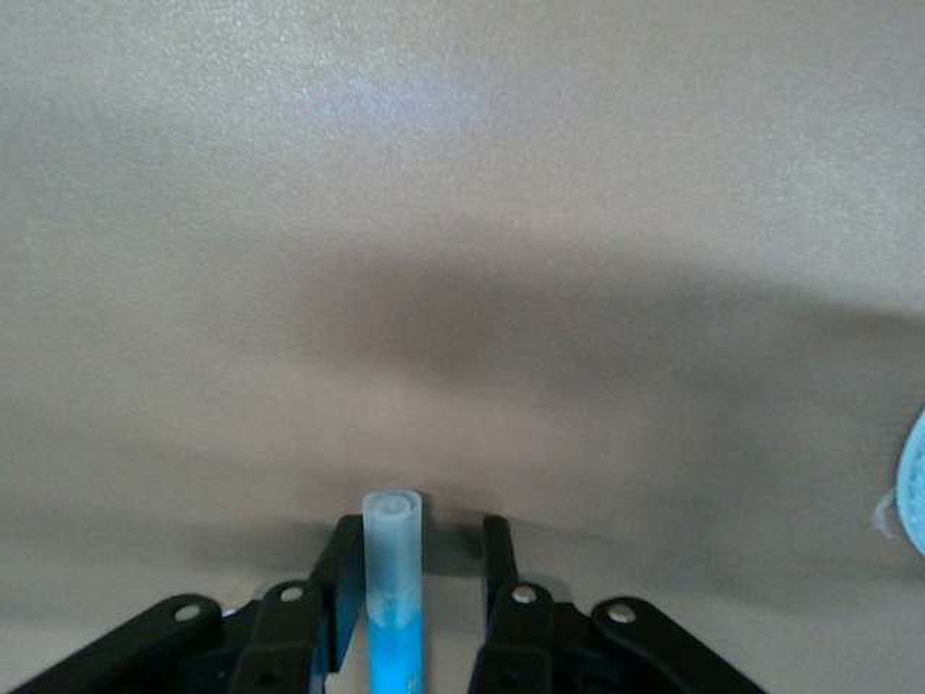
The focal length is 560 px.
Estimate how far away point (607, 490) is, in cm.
15.5
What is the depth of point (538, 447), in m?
0.15
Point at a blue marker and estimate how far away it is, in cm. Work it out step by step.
Pixel: (393, 636)
Endpoints: (367, 592), (423, 591)
Size in the image = √((423 - 367)² + (592 - 591)²) = 56 px
Real size ≈ 1.5 cm
Distance = focal length × real size / size in the image = 560 × 1.5 / 56 = 15.0 cm
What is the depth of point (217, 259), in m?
0.14
